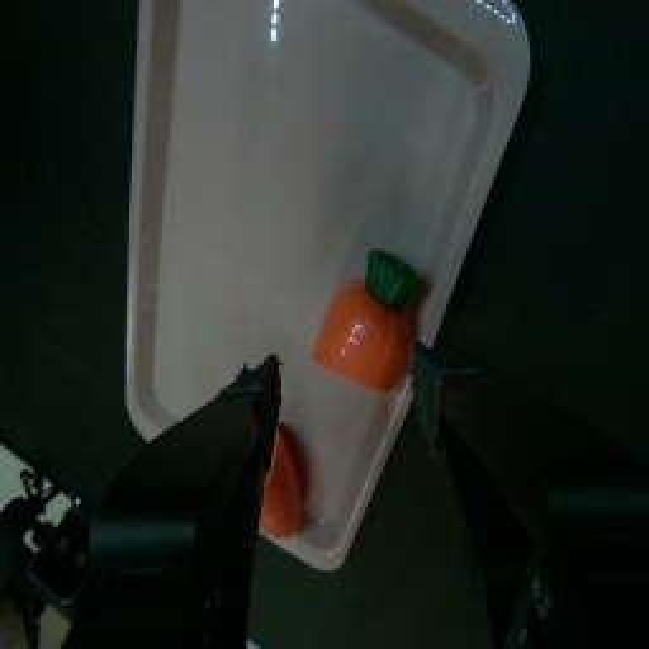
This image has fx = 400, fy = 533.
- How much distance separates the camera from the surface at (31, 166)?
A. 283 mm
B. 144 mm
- A
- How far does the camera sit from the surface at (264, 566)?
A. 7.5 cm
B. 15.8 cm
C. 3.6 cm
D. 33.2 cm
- D
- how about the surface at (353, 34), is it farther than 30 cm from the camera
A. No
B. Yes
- A
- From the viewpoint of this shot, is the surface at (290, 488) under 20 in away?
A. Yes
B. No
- A
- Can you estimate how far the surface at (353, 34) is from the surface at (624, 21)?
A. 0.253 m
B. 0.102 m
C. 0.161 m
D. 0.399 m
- B
